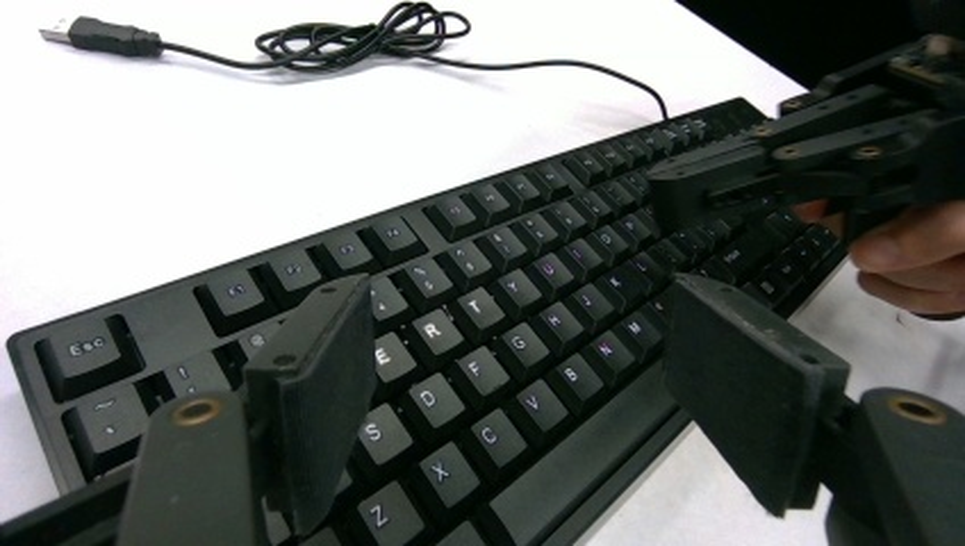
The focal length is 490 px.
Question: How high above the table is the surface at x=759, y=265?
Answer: 2cm

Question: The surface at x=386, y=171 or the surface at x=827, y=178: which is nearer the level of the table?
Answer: the surface at x=386, y=171

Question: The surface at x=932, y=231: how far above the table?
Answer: 9cm

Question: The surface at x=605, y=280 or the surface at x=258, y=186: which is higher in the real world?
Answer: the surface at x=605, y=280

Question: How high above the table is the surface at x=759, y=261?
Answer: 2cm

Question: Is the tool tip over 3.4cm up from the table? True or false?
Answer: true

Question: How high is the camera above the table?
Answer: 15cm

